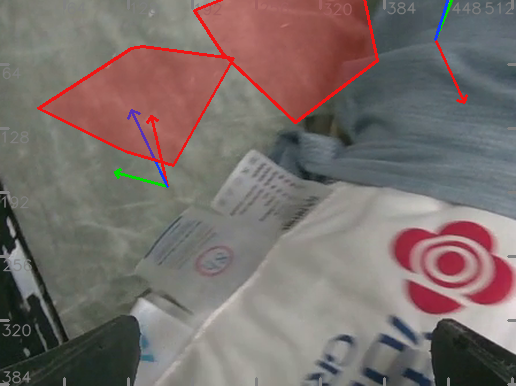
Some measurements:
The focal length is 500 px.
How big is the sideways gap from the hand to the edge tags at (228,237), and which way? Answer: Left by 0.032 meters
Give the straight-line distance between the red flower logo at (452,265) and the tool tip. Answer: 0.068 meters
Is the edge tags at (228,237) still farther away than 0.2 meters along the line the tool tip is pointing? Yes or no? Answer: No
